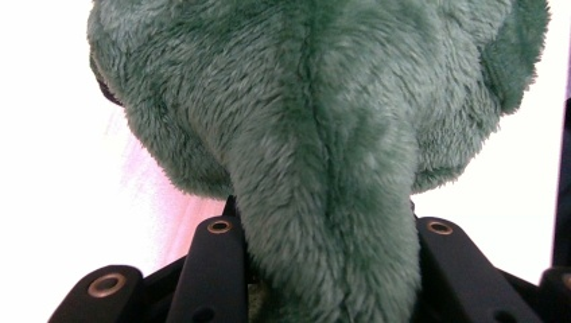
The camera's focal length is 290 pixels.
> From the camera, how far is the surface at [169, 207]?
It's about 16.9 centimetres away.
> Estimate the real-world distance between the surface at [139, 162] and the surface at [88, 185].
Around 3.1 centimetres, point to point.
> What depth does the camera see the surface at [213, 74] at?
The depth is 6.8 centimetres.
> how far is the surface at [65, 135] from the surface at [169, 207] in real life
The distance is about 7.5 centimetres.
